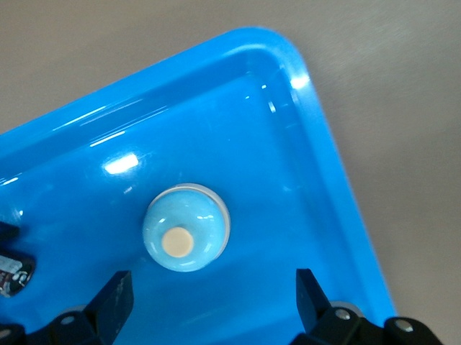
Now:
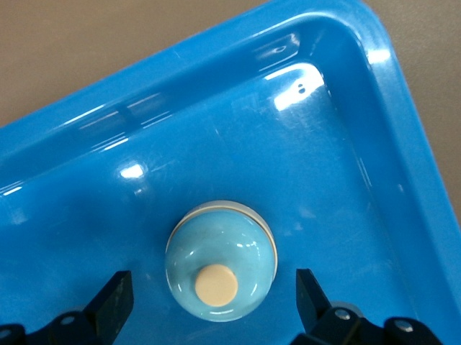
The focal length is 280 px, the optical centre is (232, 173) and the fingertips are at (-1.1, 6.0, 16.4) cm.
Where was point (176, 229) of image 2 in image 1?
[151, 205]
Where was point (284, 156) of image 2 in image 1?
[237, 150]
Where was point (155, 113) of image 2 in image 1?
[141, 113]
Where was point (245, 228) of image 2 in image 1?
[202, 203]
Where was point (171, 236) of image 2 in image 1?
[147, 210]
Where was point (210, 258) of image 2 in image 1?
[173, 223]
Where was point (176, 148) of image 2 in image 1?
[153, 142]
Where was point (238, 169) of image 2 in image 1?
[201, 159]
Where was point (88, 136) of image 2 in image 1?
[86, 132]
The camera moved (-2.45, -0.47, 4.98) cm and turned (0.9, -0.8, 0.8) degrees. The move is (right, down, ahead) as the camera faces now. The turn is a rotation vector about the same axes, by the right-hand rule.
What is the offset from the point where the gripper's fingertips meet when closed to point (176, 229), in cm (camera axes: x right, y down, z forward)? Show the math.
Same point in image 1: (151, 205)
Lens distortion: small
Corrected for the turn = (151, 205) rotated by (-0.9, 0.8, -0.8) degrees = (156, 210)
Disparity in x = 156 − 176 = -20 px
Pixels from centre = 156 − 232 = -76 px
Depth = (focal length × move right − pixels from centre × move ahead) ÷ disparity = (280 × (-2.45) − (-76) × 4.98) ÷ (-20) = (-686 − (-378.48)) ÷ (-20) = -307.52 ÷ (-20) = 15.4 cm
Right of the camera = (x − centre x) × depth ÷ focal length = (176 − 232) × 15.4 ÷ 280 = -3.1 cm
Down from the camera = (y − centre y) × depth ÷ focal length = (229 − 173) × 15.4 ÷ 280 = 3.1 cm
Offset = (right, down, depth) − fingertips = (-3.1, 3.1, 15.4) − (-1.1, 6.0, 16.4) = (-2.0, -2.9, -1.0) cm
If I closed now, would that point be between the fingertips? no
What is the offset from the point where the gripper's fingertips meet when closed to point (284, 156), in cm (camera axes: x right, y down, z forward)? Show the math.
Same point in image 1: (237, 150)
Lens distortion: small
Corrected for the turn = (237, 150) rotated by (-0.9, 0.8, -0.8) degrees = (241, 154)
Disparity in x = 241 − 284 = -43 px
Pixels from centre = 241 − 232 = 9 px
Depth = (focal length × move right − pixels from centre × move ahead) ÷ disparity = (280 × (-2.45) − 9 × 4.98) ÷ (-43) = (-686 − 44.82) ÷ (-43) = -730.82 ÷ (-43) = 17.0 cm
Right of the camera = (x − centre x) × depth ÷ focal length = (284 − 232) × 17.0 ÷ 280 = 3.2 cm
Down from the camera = (y − centre y) × depth ÷ focal length = (156 − 173) × 17.0 ÷ 280 = -1.0 cm
Offset = (right, down, depth) − fingertips = (3.2, -1.0, 17.0) − (-1.1, 6.0, 16.4) = (4.3, -7.0, 0.6) cm
If I closed now, would that point be between the fingertips? no
